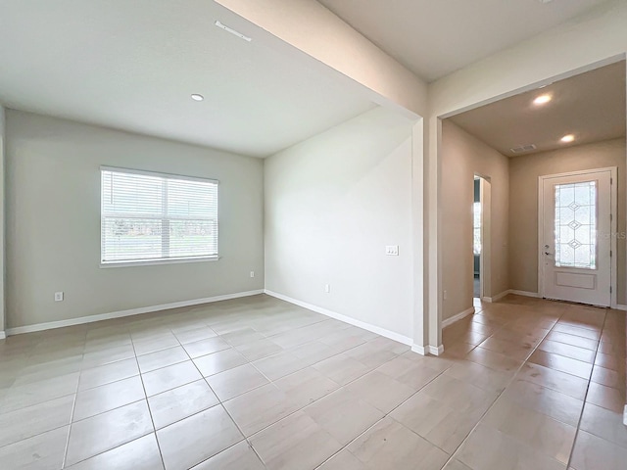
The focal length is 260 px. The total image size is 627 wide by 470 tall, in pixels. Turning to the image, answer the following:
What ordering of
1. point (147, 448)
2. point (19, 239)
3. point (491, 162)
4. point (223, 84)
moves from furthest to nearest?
1. point (491, 162)
2. point (19, 239)
3. point (223, 84)
4. point (147, 448)

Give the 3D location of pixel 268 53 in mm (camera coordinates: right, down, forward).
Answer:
(-388, -1584, 2275)

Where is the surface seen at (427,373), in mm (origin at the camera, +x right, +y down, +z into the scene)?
(1058, 1285, 2420)

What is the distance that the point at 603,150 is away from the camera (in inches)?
173

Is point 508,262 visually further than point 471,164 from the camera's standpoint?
Yes

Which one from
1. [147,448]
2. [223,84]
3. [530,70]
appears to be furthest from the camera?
[223,84]

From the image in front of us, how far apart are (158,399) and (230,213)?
3606 millimetres

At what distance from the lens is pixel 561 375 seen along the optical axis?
2.36m

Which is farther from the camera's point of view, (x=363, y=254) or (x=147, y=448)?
(x=363, y=254)

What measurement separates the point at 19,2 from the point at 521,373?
488 centimetres

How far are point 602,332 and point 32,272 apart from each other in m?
7.46

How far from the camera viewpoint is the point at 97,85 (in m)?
2.78

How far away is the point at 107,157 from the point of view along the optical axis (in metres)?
3.95

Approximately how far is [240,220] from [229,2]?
4190mm

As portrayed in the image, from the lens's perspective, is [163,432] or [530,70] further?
[530,70]

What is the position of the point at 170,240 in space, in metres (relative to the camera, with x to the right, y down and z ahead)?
(-2.50, 0.09, 4.57)

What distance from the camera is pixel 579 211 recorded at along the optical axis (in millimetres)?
4660

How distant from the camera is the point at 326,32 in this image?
74.8 inches

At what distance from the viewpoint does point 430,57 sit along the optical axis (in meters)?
2.41

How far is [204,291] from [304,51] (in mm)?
4348

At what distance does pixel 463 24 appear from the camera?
6.63 ft

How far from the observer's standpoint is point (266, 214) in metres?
5.55

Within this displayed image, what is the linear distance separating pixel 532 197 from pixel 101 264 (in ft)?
25.4
